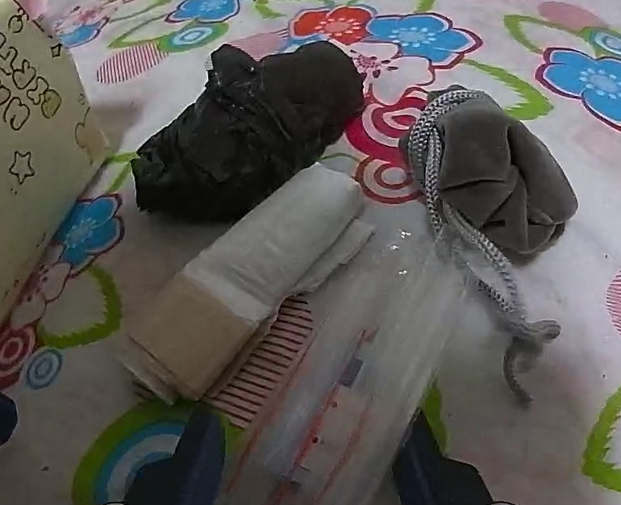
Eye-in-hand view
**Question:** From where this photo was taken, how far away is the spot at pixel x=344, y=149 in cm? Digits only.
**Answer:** 21

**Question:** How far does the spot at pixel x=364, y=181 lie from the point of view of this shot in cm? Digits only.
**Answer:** 19

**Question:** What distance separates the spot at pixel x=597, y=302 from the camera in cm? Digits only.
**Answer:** 14

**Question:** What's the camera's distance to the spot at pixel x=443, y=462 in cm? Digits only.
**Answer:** 9

